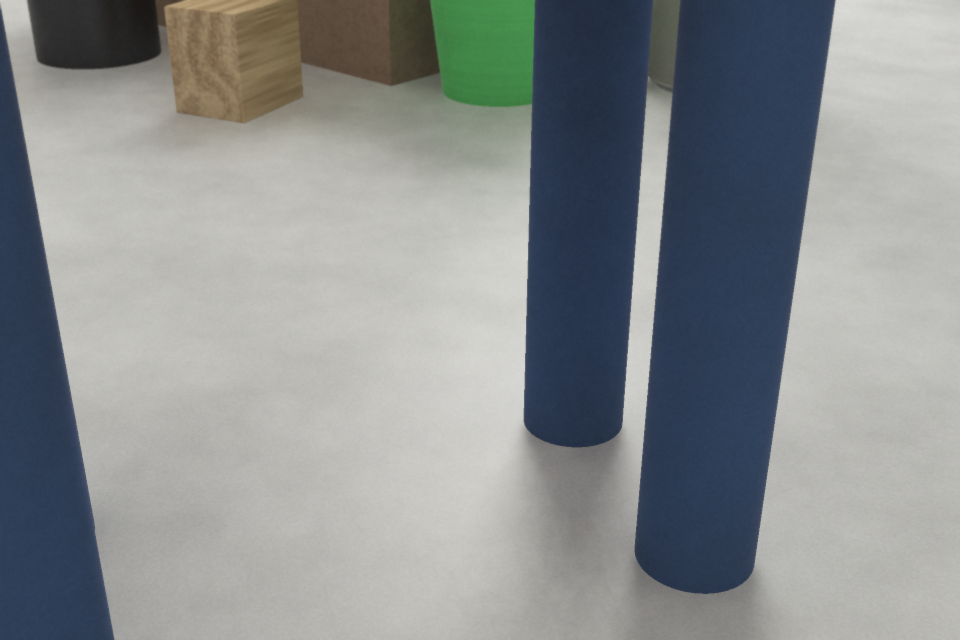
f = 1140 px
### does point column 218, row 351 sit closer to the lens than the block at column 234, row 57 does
yep

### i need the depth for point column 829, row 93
roughly 625 millimeters

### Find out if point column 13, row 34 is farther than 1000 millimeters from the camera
nope

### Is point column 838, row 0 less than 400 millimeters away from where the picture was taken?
nope

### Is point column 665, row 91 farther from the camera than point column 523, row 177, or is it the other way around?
point column 665, row 91

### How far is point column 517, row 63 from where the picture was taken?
roughly 586 millimeters

